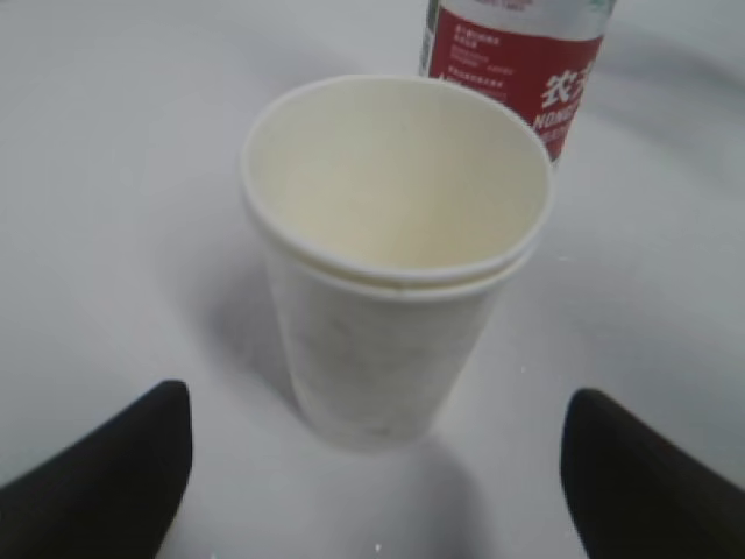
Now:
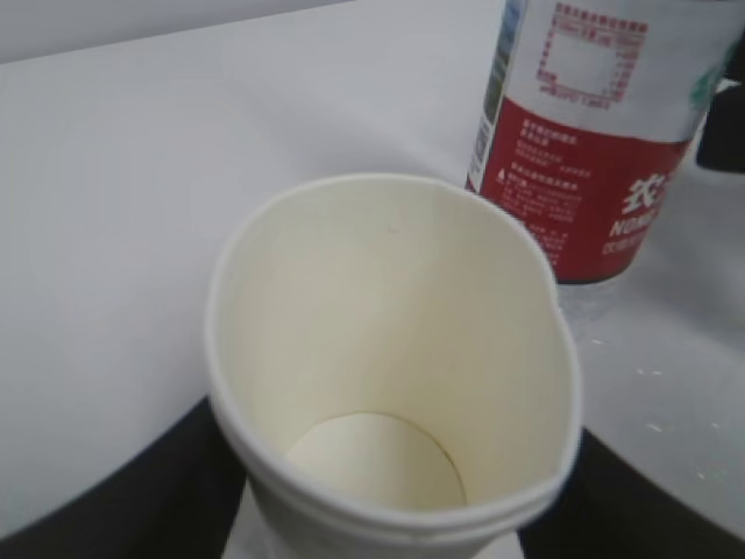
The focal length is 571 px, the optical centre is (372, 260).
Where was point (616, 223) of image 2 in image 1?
[537, 117]
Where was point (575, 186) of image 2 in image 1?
[501, 84]
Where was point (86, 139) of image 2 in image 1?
[75, 71]
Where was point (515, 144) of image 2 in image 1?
[450, 49]
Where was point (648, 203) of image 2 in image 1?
[565, 98]
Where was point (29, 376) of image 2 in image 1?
[39, 265]
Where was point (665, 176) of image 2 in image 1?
[577, 73]
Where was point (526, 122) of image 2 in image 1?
[458, 28]
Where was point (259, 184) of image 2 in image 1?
[236, 109]
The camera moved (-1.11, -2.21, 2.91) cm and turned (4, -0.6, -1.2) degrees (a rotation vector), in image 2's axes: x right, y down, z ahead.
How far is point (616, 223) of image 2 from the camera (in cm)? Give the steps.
Same point in image 1: (537, 117)
Lens distortion: small
Corrected for the turn = (537, 117) rotated by (-4, 0.6, 1.2) degrees = (544, 162)
Disparity in x = 544 - 616 = -72 px
Pixels from centre = 544 - 372 = 172 px
Depth = (focal length * move right - pixels from centre * move ahead) / disparity = (571 * (-1.11) - 172 * 2.91) / (-72) = (-633.81 - 500.52) / (-72) = -1134.33 / (-72) = 15.8 cm
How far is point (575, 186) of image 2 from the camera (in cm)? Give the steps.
Same point in image 1: (501, 84)
Lens distortion: small
Corrected for the turn = (501, 84) rotated by (-4, 0.6, 1.2) degrees = (508, 129)
Disparity in x = 508 - 575 = -67 px
Pixels from centre = 508 - 372 = 136 px
Depth = (focal length * move right - pixels from centre * move ahead) / disparity = (571 * (-1.11) - 136 * 2.91) / (-67) = (-633.81 - 395.76) / (-67) = -1029.57 / (-67) = 15.4 cm
